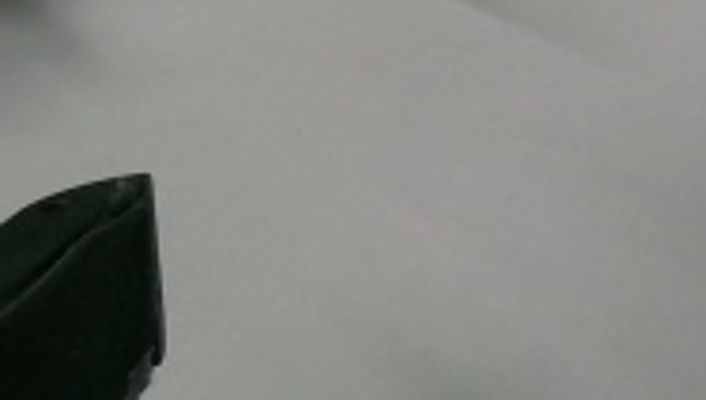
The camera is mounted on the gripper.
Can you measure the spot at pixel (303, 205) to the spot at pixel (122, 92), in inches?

Approx. 3.9 in

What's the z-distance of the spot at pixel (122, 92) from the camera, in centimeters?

Approx. 28.3 cm

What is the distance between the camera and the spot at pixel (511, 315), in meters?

Approx. 0.171 m

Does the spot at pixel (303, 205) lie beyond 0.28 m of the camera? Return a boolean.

False

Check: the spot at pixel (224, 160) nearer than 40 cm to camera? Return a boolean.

True

